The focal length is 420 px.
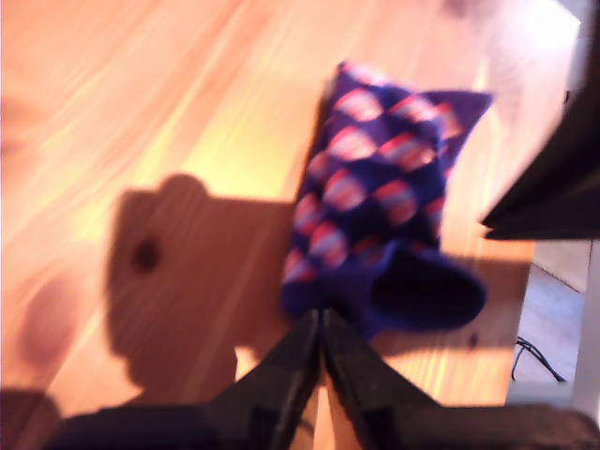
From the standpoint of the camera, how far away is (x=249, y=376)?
9.0 cm

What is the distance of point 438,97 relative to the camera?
9.14 inches

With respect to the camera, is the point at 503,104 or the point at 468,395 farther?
the point at 503,104

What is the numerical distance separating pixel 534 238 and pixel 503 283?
13.9 cm

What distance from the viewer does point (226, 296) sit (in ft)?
0.65

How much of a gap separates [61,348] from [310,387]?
0.11 m

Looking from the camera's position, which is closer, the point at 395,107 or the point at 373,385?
the point at 373,385

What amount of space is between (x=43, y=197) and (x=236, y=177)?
0.08 m

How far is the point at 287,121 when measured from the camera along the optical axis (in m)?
0.23

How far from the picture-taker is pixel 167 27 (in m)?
0.21

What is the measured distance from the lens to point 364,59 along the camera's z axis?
0.868 feet

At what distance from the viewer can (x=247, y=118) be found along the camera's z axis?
221 mm

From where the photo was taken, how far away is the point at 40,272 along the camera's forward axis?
0.17 meters

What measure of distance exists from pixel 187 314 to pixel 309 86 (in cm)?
14.2

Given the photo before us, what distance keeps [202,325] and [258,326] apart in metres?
0.03

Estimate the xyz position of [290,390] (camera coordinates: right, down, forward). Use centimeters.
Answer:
(-0.4, 3.1, 8.4)

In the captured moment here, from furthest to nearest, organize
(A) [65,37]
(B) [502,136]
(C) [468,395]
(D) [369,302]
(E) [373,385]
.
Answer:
(B) [502,136] → (C) [468,395] → (A) [65,37] → (D) [369,302] → (E) [373,385]

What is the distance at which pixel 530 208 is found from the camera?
14.1 cm

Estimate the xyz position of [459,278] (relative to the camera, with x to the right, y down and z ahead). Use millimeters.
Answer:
(65, 20, 186)

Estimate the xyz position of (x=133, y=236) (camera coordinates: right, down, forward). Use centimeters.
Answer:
(-7.7, 0.1, 18.5)

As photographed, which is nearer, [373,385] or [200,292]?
[373,385]

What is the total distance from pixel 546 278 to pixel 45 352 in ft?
5.46

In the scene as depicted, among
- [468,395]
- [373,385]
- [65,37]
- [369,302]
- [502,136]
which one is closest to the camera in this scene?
[373,385]
